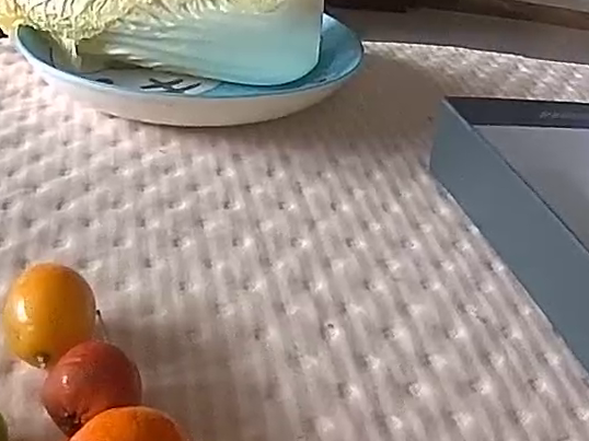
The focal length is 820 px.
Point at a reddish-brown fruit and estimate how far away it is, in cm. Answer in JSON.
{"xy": [93, 384], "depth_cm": 23.8}
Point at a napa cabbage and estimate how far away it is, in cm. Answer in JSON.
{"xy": [161, 8], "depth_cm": 41.9}
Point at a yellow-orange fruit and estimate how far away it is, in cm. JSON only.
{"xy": [48, 310], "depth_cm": 26.2}
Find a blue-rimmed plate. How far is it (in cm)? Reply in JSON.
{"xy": [331, 76], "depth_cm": 44.2}
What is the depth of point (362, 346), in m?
0.299
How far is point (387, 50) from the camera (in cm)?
55.7
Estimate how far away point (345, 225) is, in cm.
36.2
